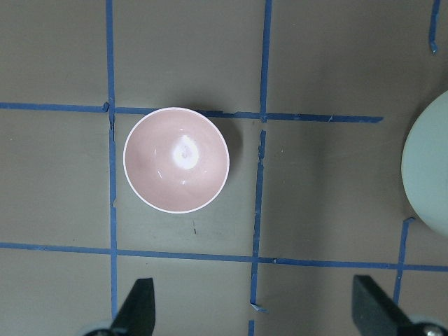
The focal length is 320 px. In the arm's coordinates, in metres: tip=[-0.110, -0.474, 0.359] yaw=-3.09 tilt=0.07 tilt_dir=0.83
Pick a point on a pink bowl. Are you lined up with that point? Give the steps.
Pink bowl: at (176, 159)
Going straight down, the gripper lands at: (244, 170)
Gap right in the image ≈ -0.108 m
Gap up in the image ≈ 0.020 m
Image right, in the arm's axes = (cos(yaw), sin(yaw)) = (cos(-3.09), sin(-3.09)) = (-0.999, -0.052)
Image up, in the arm's axes = (-sin(yaw), cos(yaw)) = (0.052, -0.999)
Move = gap right · image right + gap up · image up = -0.108 · (-0.999, -0.052) + 0.020 · (0.052, -0.999) = (0.109, -0.014) m
Goal = tip + move = (-0.110, -0.474) + (0.109, -0.014) = (-0.001, -0.488) m
Length of the move = √(0.109² + (-0.014)²) = 0.110 m
Lined up (within 0.02 m)? 0.110 ≥ 0.02, so no
